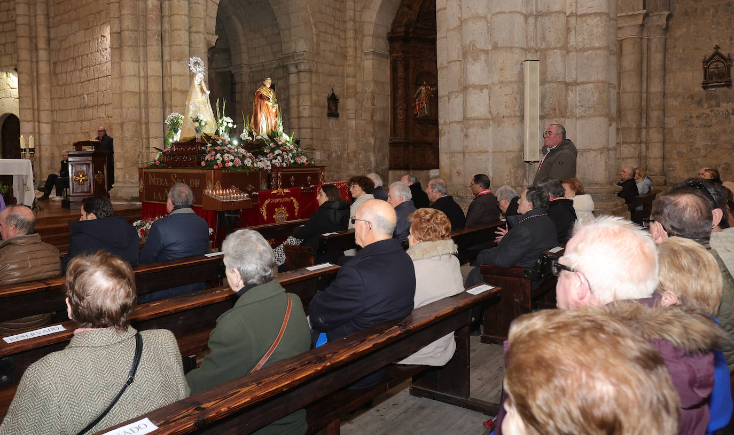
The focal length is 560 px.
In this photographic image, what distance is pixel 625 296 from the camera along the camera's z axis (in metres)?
1.60

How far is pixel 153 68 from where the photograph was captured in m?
10.4

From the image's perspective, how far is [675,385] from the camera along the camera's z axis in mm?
1327

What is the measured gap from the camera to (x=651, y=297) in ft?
5.34

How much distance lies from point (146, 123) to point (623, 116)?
9529 millimetres

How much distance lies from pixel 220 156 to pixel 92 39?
19.7 feet

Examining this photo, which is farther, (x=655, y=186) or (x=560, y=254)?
(x=655, y=186)

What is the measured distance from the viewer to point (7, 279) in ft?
11.7

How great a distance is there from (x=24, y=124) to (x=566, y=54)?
12.4 meters

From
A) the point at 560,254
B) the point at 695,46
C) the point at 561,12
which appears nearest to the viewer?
the point at 560,254

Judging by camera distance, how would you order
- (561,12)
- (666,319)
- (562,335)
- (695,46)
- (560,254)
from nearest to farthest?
(562,335) → (666,319) → (560,254) → (561,12) → (695,46)

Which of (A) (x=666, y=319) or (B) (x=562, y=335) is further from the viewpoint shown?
(A) (x=666, y=319)

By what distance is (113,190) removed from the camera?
1073 cm

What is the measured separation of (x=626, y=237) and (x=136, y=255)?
12.8 feet

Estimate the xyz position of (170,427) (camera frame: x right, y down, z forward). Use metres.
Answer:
(-0.55, 0.59, 1.57)

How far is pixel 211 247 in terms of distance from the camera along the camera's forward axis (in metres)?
7.59

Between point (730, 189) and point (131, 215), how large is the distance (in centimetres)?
867

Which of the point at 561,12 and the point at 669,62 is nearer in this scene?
the point at 561,12

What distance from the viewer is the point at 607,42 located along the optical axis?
252 inches

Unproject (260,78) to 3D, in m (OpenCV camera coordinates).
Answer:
(-2.75, -3.58, 14.41)

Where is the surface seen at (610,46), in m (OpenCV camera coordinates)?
(2.86, -2.01, 6.55)

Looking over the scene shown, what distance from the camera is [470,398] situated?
11.0 feet

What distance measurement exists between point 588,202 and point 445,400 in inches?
110
